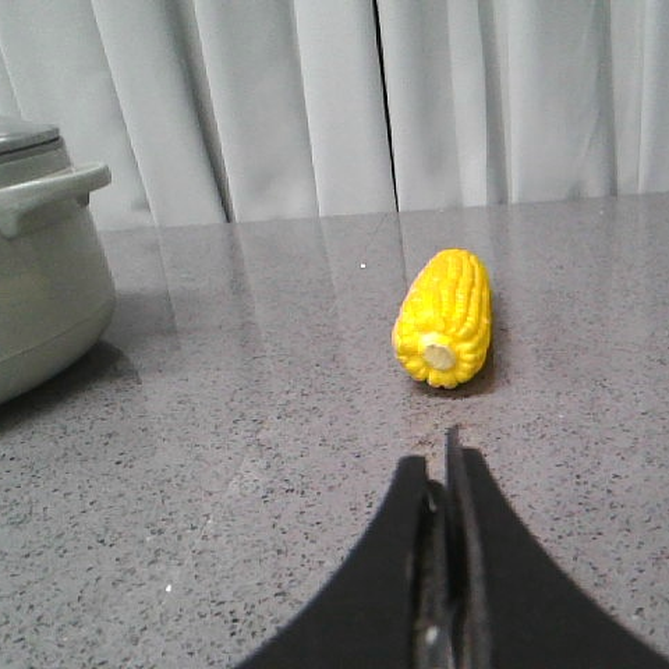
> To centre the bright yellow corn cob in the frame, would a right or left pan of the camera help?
Right
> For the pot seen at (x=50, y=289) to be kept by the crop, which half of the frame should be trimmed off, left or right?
Right
